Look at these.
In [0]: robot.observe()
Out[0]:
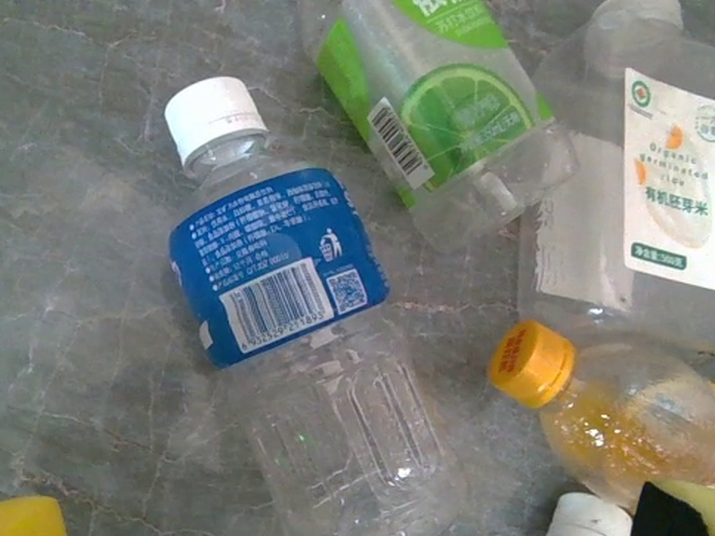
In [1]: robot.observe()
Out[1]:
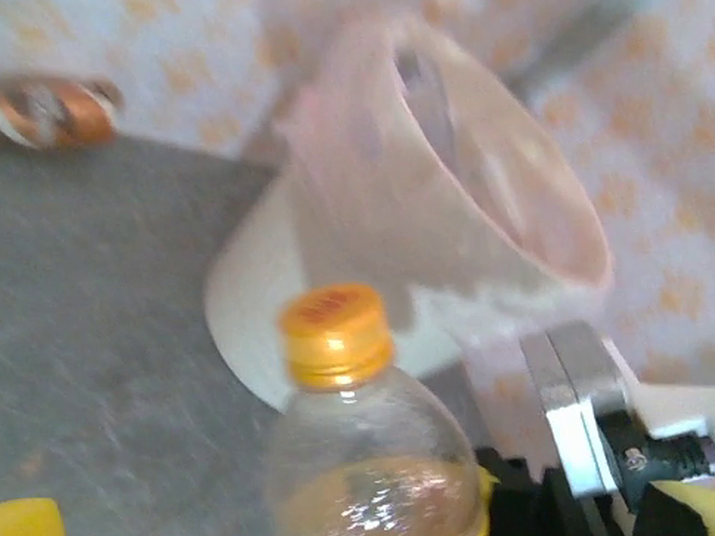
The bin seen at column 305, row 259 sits fifteen inches from the gripper's fingertips.
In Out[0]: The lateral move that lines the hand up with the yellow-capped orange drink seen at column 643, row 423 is four inches right.
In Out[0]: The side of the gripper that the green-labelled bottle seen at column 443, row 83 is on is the right.
